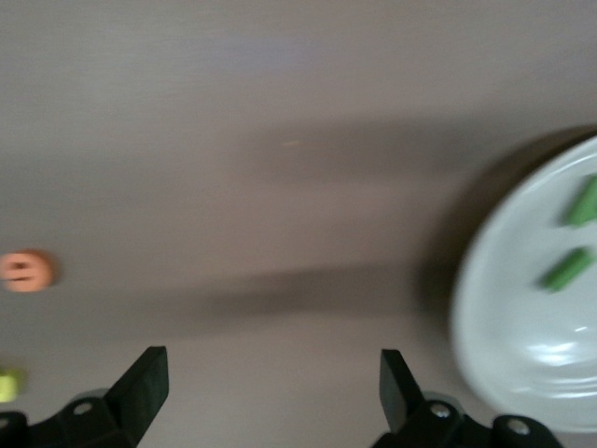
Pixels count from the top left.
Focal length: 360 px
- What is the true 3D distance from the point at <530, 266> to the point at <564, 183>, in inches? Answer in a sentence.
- Between the point at <530, 266> and the point at <564, 183>, the distance is 2.0in.
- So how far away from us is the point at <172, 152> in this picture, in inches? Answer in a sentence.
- From where the picture was taken, the point at <172, 152> is about 7.7in away.
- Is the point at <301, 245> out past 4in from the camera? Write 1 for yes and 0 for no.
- 1
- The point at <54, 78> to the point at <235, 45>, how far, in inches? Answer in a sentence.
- The 3D distance between the point at <54, 78> and the point at <235, 45> comes to 3.7in.
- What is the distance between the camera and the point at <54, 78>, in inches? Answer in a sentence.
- From where the picture was taken, the point at <54, 78> is about 7.2in away.
